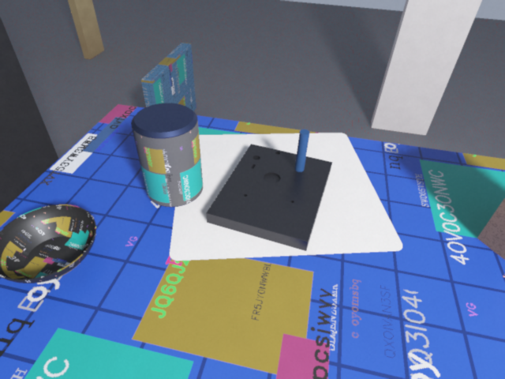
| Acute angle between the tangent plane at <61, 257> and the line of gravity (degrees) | 90 |
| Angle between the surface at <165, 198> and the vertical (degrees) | 0 |
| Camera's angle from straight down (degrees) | 49 |
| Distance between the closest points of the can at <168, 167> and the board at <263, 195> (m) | 0.03 |
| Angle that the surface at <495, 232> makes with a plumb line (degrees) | 0 |
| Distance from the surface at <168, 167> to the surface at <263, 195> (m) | 0.12 |
